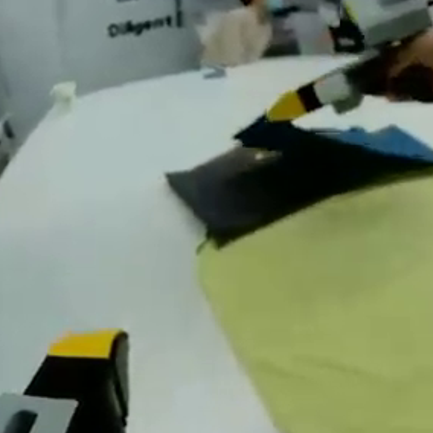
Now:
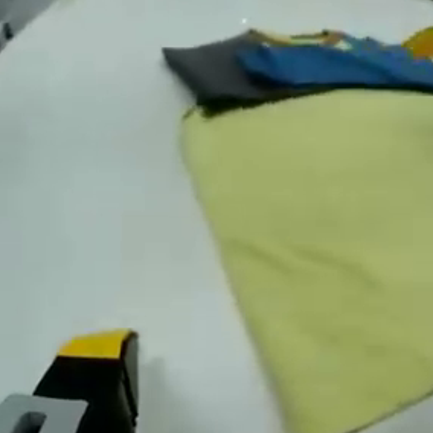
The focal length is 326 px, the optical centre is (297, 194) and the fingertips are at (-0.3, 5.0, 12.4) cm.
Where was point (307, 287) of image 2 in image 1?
[324, 390]
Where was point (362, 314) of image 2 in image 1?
[373, 405]
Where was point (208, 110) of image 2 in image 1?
[218, 240]
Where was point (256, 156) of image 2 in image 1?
[267, 282]
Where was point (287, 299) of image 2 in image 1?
[309, 402]
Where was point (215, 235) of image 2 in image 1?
[241, 358]
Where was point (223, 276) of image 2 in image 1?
[254, 391]
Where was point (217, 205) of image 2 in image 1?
[239, 331]
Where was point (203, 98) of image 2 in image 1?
[212, 228]
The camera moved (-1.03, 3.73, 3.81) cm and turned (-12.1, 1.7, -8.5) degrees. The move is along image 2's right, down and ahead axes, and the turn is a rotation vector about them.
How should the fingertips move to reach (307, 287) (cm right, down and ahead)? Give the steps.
In image 1: (324, 390)
Lens distortion: too large to triangulate
Depth by eye ~ 16.6 cm
Right of the camera ~ 0.5 cm
Down from the camera ~ 4.9 cm
Offset = (right, down, depth) - fingertips = (0.5, 4.9, 16.6) - (-0.3, 5.0, 12.4) = (0.8, -0.1, 4.2) cm
Between the fingers? no
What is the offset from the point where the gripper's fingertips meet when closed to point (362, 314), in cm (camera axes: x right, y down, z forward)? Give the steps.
In image 1: (373, 405)
Lens distortion: too large to triangulate
Depth by eye ~ 15.9 cm
Right of the camera ~ 3.3 cm
Down from the camera ~ 6.3 cm
Offset = (right, down, depth) - fingertips = (3.3, 6.3, 15.9) - (-0.3, 5.0, 12.4) = (3.6, 1.3, 3.5) cm
Between the fingers? no
